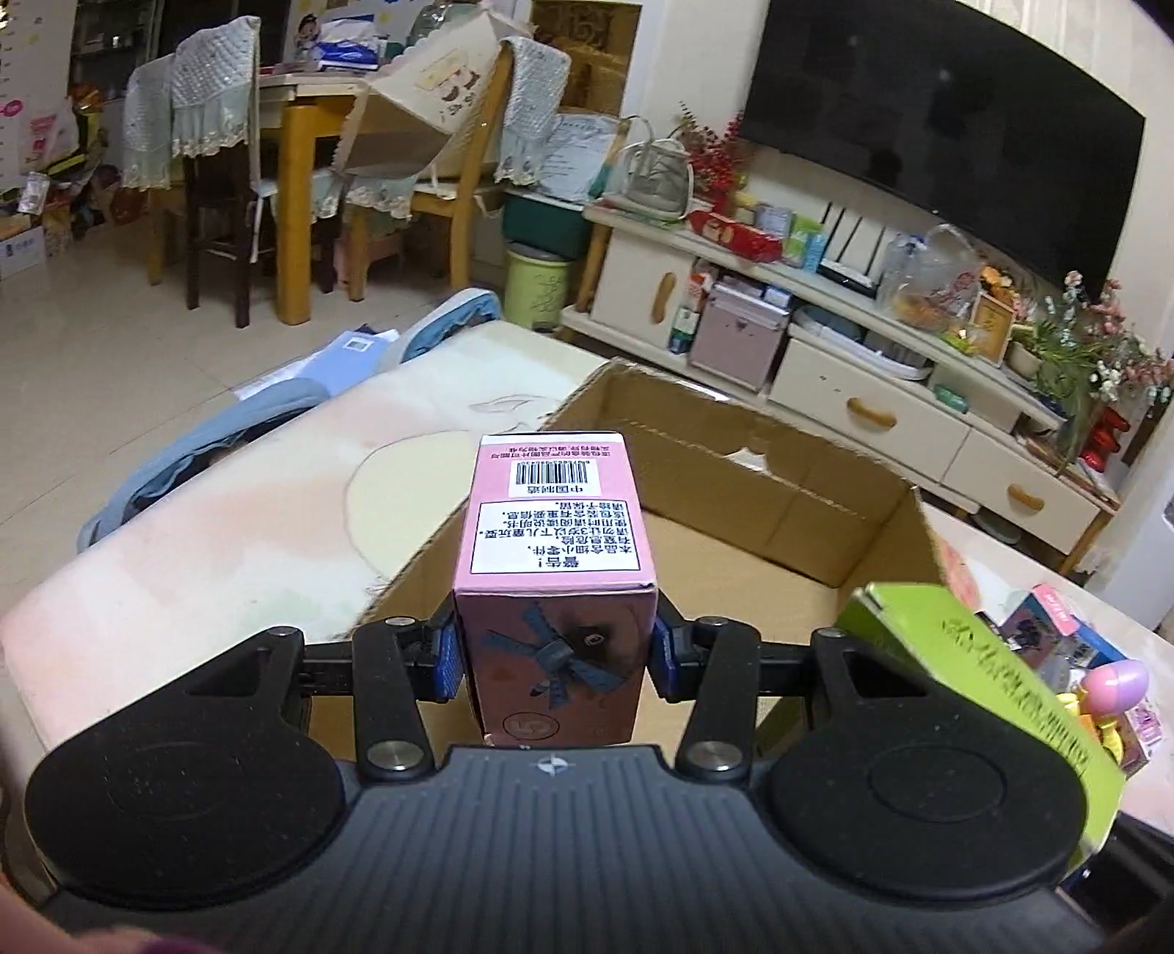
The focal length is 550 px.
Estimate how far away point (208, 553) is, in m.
0.296
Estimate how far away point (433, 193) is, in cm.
144.2
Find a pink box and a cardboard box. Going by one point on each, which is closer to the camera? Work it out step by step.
Pink box: pixel (556, 577), depth ≈ 10.7 cm
Cardboard box: pixel (772, 551), depth ≈ 36.3 cm
Comparison: 10.7 < 36.3
Closer: pink box
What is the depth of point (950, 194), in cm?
103.7
